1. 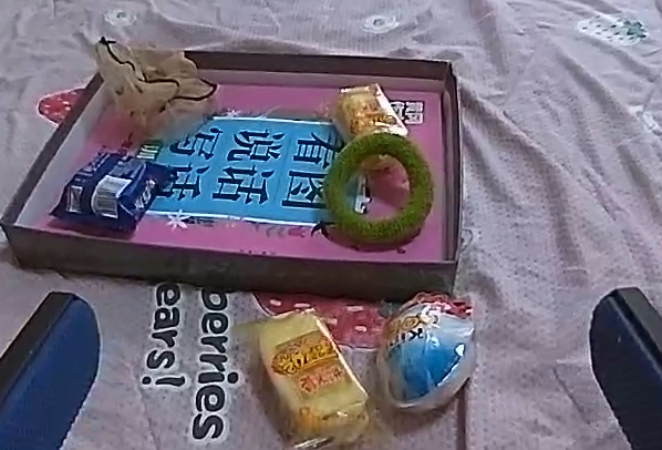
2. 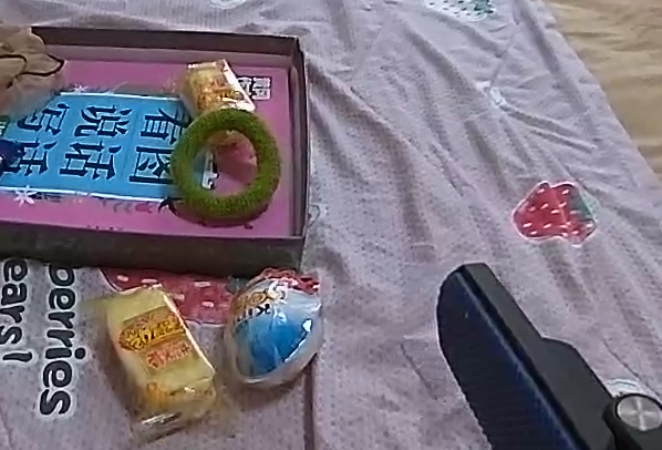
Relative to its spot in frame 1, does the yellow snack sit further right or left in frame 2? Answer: Left.
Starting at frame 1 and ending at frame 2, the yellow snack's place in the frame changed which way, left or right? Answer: Left.
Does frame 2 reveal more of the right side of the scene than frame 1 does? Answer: Yes.
